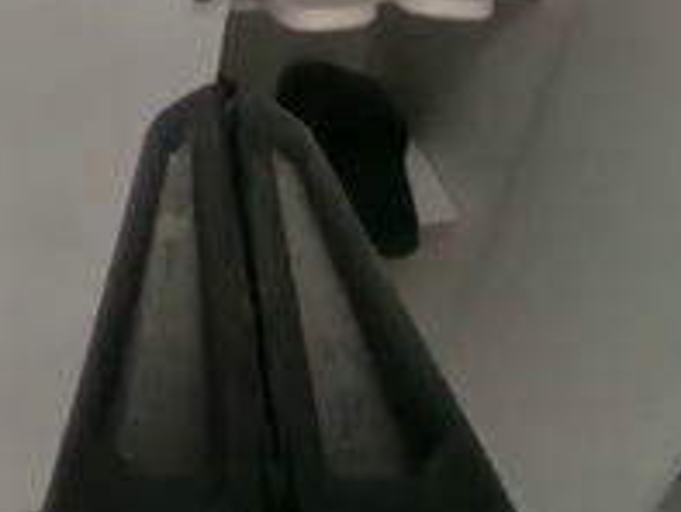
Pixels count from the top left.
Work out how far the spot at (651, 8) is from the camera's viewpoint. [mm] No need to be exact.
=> 663 millimetres
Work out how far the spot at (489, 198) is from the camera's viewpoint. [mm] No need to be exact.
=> 839 millimetres
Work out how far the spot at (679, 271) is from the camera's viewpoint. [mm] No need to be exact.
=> 689 millimetres
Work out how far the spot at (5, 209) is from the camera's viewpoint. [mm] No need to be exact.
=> 593 millimetres
